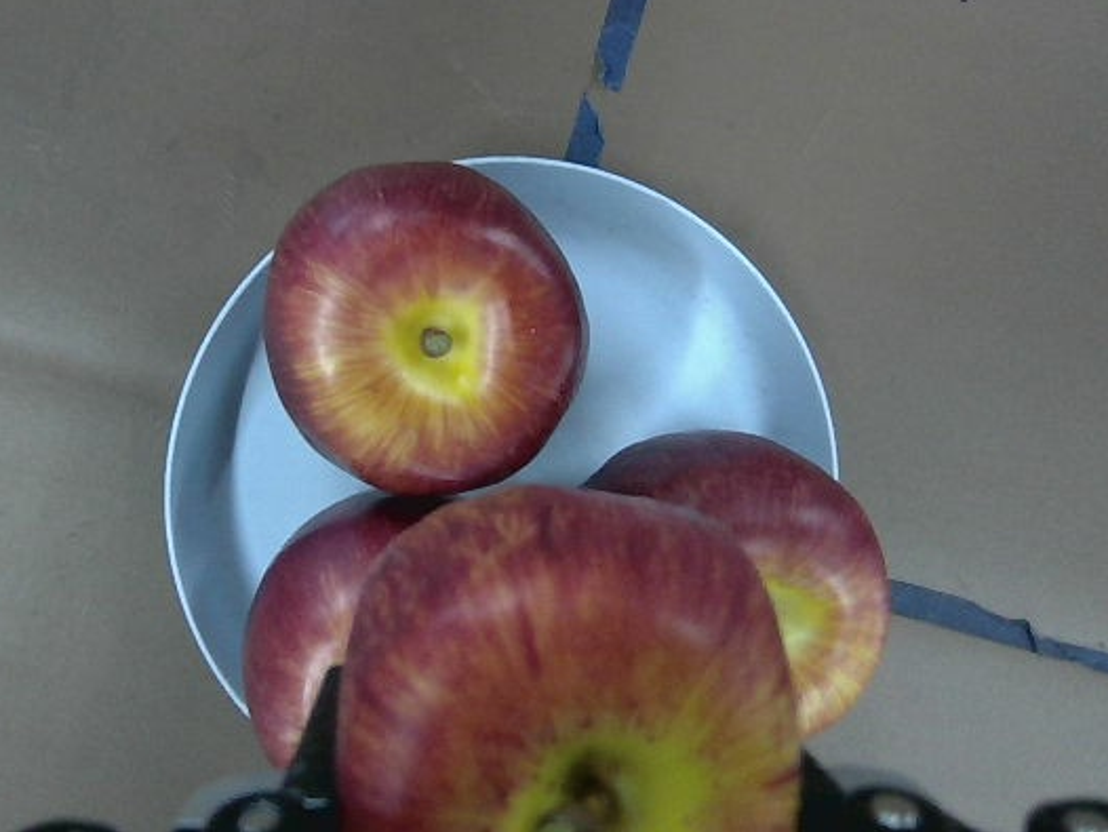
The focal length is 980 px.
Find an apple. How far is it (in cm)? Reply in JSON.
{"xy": [426, 325], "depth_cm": 21.0}
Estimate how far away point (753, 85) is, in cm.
28.1
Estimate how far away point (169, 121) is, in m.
0.272
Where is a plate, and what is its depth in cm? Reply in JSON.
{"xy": [698, 346], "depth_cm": 28.1}
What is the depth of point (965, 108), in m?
0.285
